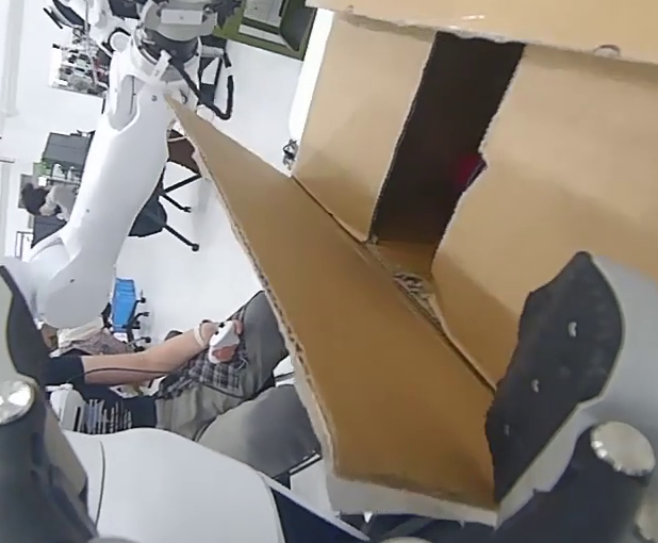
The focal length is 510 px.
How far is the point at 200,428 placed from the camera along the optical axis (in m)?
1.15

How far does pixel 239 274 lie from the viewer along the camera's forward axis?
2769mm

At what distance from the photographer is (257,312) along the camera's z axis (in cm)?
111.2

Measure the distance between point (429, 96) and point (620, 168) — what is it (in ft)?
0.45

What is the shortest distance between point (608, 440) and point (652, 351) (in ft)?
0.05

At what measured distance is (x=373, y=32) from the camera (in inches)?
12.30

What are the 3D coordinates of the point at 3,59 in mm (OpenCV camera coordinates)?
(-3897, -2521, 5536)

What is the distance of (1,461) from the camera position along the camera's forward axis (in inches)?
2.80

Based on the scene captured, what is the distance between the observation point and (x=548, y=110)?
18.2 cm

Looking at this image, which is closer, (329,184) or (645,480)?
(645,480)

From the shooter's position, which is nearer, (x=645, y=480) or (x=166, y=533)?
(x=645, y=480)

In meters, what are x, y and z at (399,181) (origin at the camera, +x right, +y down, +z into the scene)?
(0.039, -0.051, 0.295)

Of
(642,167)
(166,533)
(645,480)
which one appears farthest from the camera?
(166,533)

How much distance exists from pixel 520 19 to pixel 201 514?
471 mm

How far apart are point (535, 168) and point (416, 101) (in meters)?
0.10

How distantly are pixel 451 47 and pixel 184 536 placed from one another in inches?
17.40

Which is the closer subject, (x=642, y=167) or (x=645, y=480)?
(x=645, y=480)

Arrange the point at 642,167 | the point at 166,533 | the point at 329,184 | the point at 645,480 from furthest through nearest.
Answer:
the point at 166,533 > the point at 329,184 > the point at 642,167 > the point at 645,480

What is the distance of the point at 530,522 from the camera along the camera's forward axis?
0.07 metres

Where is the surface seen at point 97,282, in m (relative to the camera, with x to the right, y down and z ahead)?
(-0.321, 0.018, 0.673)

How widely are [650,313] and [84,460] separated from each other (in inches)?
19.47

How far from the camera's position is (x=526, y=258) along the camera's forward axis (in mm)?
188

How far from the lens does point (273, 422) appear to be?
38.73 inches
